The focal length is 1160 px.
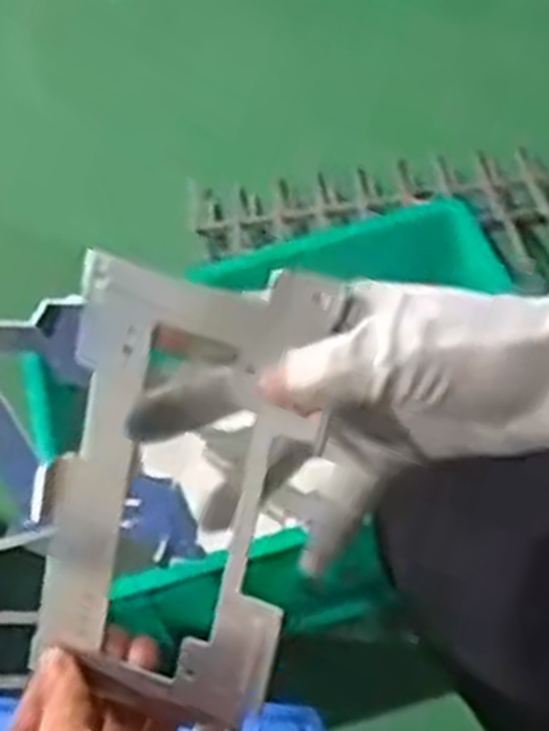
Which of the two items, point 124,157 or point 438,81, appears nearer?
point 438,81

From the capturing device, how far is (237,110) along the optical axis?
158.6 cm

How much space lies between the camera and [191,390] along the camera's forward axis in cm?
44.8

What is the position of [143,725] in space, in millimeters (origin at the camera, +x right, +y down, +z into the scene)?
(-59, 162, 515)

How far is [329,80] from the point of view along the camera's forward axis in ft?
4.946

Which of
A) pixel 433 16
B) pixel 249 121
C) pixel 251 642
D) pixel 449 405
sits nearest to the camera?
pixel 449 405

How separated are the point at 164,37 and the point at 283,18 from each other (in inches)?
6.51

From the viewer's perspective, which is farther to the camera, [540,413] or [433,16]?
[433,16]

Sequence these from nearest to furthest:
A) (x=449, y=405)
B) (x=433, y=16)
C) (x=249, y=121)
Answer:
(x=449, y=405) → (x=433, y=16) → (x=249, y=121)

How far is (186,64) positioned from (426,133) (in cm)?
33.0

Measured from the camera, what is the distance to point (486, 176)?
118.1 centimetres

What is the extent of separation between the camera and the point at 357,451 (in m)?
0.471

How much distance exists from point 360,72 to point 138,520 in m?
0.937

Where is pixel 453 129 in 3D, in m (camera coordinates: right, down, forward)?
(0.225, -0.293, 1.474)

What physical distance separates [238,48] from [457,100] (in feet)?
0.964

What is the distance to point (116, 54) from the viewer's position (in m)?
1.588

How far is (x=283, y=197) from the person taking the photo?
1.294 meters

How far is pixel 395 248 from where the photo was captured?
101.1cm

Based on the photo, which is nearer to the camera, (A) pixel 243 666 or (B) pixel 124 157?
(A) pixel 243 666

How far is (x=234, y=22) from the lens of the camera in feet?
4.964

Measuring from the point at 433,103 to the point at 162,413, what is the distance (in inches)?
43.02

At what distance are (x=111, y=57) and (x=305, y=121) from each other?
0.879ft

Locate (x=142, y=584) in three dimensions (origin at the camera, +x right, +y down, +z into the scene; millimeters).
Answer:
(-94, 156, 825)
